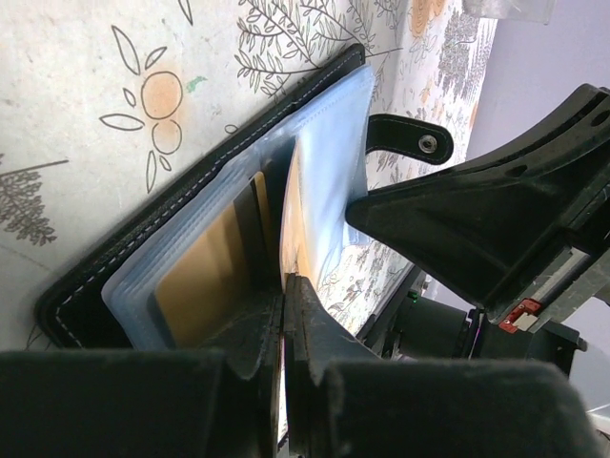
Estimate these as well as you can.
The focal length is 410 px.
Work out how far the point at (407,167) is from the camera's viewpoint. Measure in centimetres. Leave out the unit.
=> 32.4
Verify: the tan card seen at (204,277) has smaller depth from the camera than the point at (570,52).
=> yes
How long would a straight line from the point at (470,342) to the tan card seen at (204,277) be (centimetres)? Leave out the unit.
=> 32.4
Compared with the point at (222,99), is the point at (61,55) closer to the camera?
=> yes
Quick check: how far is the point at (222,99) from the point at (570,52) (centimetres)? Leave out the unit.
=> 58.9
What's the distance to the point at (470,342) from the camera position (centimetres)? Leave out the unit.
=> 37.3
Judging by depth only, is the point at (180,171) nearer to the viewer than the point at (116,66)?
=> no
Based on this photo, what's the distance between the point at (180,171) and the point at (61,55) (centimetres)? Leave out the unit.
=> 4.0
